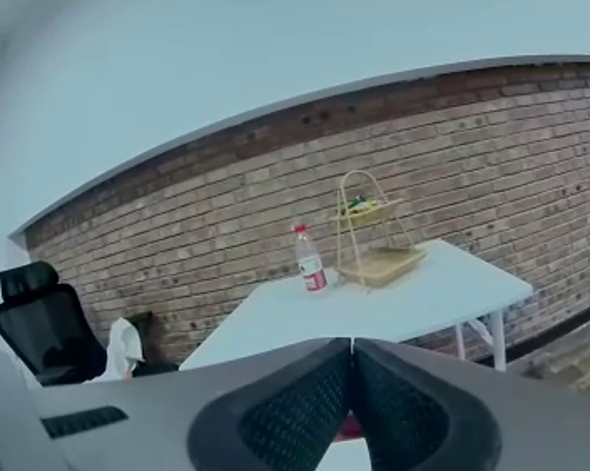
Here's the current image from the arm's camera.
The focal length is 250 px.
[request] Estimate the camera's range to the surface at <219, 314>. I need it in cm. Roughly is fine.
[reply] 122 centimeters.
[request] Is the separation between the surface at <386, 139> and the camera under 200 centimeters?
[reply] Yes.
[request] Between the surface at <557, 86> and the surface at <460, 176>, what's the distance? I need it in cm. Roughly is fine.
[reply] 75 centimeters.
[request] How far is the surface at <386, 139> away from the surface at <219, 314>? I need it in cm. Roughly is fine.
[reply] 110 centimeters.
